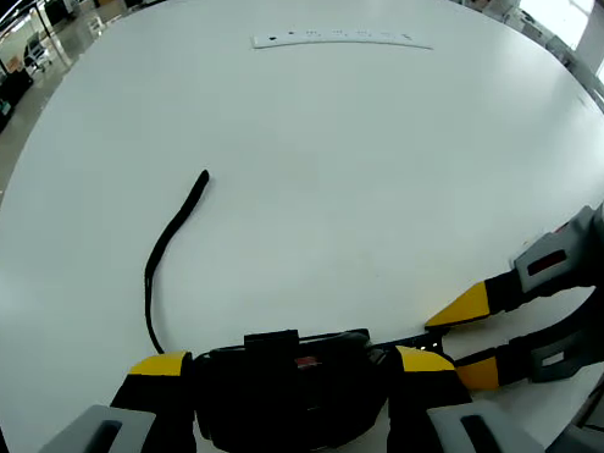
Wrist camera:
Q: How far is it from the surface at (394, 75) over to the tape measure at (281, 410)? Tell me briefly.
A: Just about 13.7 inches.
Q: How far is it from the surface at (443, 281) over to the surface at (455, 236)? Tell me briefly.
A: Just about 1.6 inches.
Q: How far is it from the surface at (121, 352) over to the surface at (184, 38)? Tell me briefly.
A: Just about 18.5 inches.
Q: How far is it from the surface at (389, 50) over to the surface at (129, 336)? Tell me briefly.
A: Just about 18.0 inches.
Q: Guess how far the surface at (443, 281) is from the lens. Tell me briefly.
A: Depth: 6.6 inches.
Q: the depth at the surface at (455, 236)? Answer in a sentence.
A: The surface at (455, 236) sits about 7.2 inches away.
Q: Given 2 inches, is the tape measure at (281, 410) nearer the camera than that? Reply YES or NO.
A: NO
Q: Can you tell how far the surface at (121, 352) is from the camera? Answer in a sentence.
A: Its depth is about 5.6 inches.
